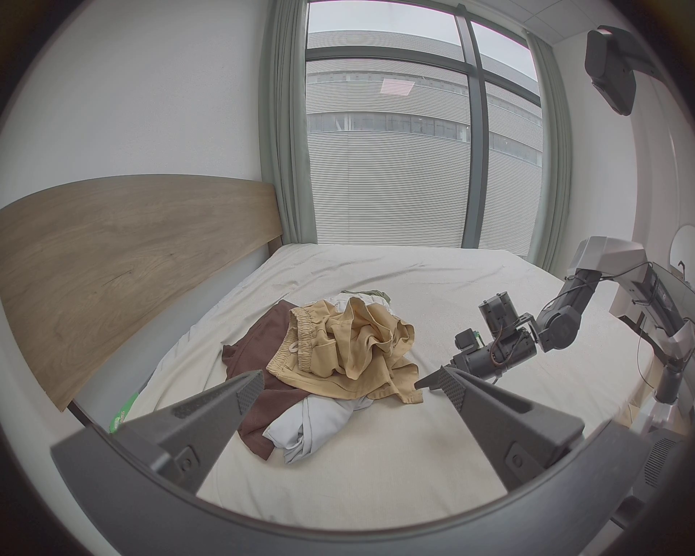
Tell me how far into the scene the surface at <378, 309> sits, measured from the camera. [mm] Roughly is fine. Answer in JSON.
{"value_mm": 417}
The surface at <345, 364> — depth, in mm? Roughly is fine. Answer in JSON.
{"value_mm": 304}
Given the surface at <245, 392> and the surface at <205, 364>, return the one farther from the camera. Answer in JSON.
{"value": "surface at <205, 364>"}
Compare the surface at <399, 413> with the surface at <200, 171>: which one is closer to the camera? Answer in JSON.
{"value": "surface at <399, 413>"}
Tell me the distance from the camera to the surface at <277, 434>. [mm] Roughly is fine. Answer in JSON.
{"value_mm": 217}
